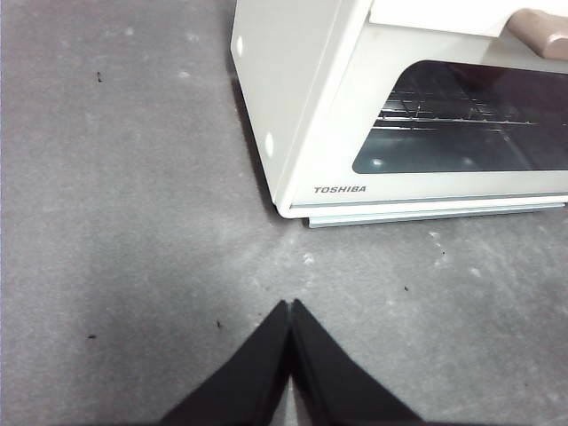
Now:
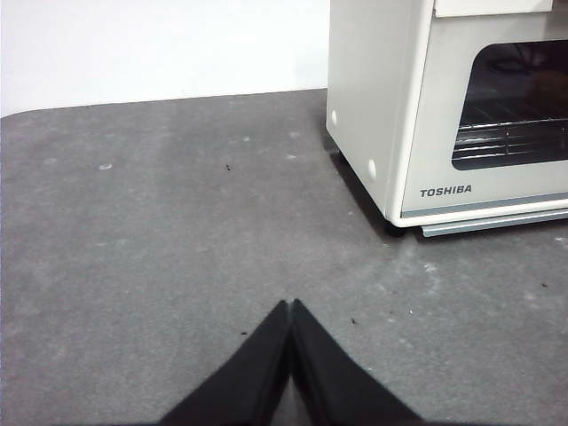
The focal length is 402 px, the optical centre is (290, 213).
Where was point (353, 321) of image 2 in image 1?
[218, 324]
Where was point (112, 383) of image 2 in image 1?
out of view
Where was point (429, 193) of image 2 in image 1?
[323, 191]
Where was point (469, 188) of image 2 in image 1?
[363, 188]
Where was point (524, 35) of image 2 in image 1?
[461, 57]
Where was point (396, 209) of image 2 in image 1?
[286, 201]
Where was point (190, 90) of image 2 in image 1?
out of view
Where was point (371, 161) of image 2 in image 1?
[270, 136]
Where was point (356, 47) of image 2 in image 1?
out of view
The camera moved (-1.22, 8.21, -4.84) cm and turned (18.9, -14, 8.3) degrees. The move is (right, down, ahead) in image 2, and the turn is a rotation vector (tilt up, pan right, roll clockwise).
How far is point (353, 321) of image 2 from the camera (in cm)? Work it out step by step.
Same point in image 1: (218, 324)
Lens distortion: small
With the camera's turn undone = (218, 324) rotated by (-18.9, 14, -8.3) degrees = (344, 489)
Disparity in y = 489 - 321 = 168 px
Pixels from centre = 489 - 213 = 276 px
Depth = (focal length · move down - pixels from centre · move ahead) / disparity = (402 · 8.21 - 276 · (-4.84)) / 168 = (3300.42 - (-1335.84)) / 168 = 4636.26 / 168 = 27.6 cm
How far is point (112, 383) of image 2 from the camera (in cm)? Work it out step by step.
Same point in image 1: out of view, so can't triangulate
Depth ≈ 23.9 cm
